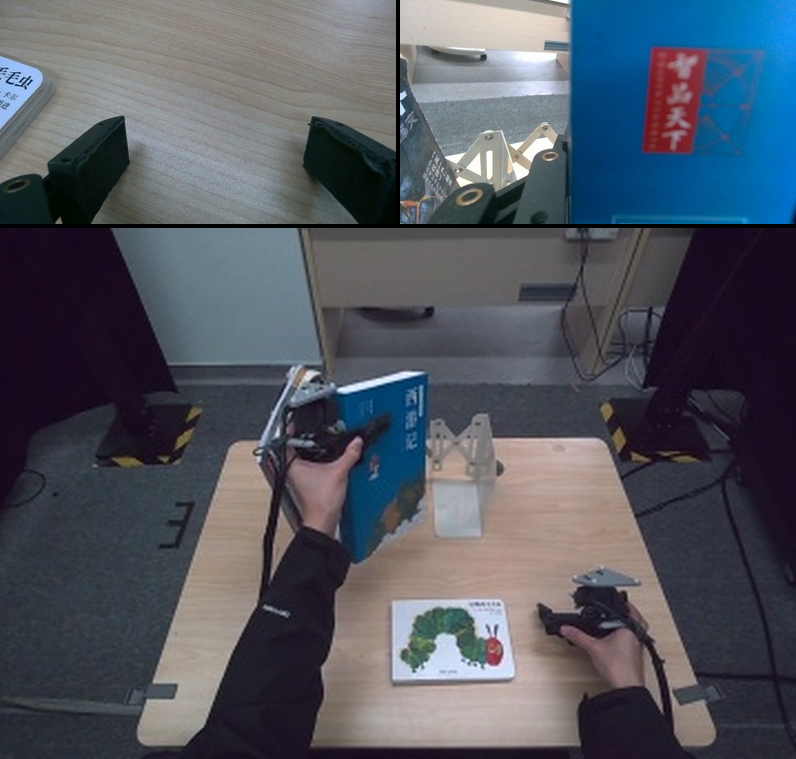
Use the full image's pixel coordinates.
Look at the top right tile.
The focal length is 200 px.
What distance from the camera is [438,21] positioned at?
106.9 centimetres

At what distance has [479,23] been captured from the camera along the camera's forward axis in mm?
1161

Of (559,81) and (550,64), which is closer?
(559,81)

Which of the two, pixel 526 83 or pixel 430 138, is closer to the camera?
pixel 430 138

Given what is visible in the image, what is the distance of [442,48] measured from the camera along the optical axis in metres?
1.538

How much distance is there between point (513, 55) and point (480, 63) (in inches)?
13.74

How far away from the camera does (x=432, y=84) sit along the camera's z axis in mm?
1365

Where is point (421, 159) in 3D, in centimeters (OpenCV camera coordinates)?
(-15.2, 4.1, 17.3)

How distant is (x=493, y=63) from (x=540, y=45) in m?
0.635

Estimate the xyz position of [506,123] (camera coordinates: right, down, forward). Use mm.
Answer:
(-581, 78, 1293)

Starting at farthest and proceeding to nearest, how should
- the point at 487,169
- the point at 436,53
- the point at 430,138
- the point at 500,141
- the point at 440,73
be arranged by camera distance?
the point at 436,53 > the point at 440,73 > the point at 487,169 > the point at 500,141 > the point at 430,138

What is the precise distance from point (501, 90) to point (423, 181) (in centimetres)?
148.2

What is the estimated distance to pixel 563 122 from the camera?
4.812 ft

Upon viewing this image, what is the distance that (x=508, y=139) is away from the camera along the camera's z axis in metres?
1.203

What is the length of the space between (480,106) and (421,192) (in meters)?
1.330

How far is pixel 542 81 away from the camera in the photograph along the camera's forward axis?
178.9 centimetres

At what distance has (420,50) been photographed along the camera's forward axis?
62.80 inches
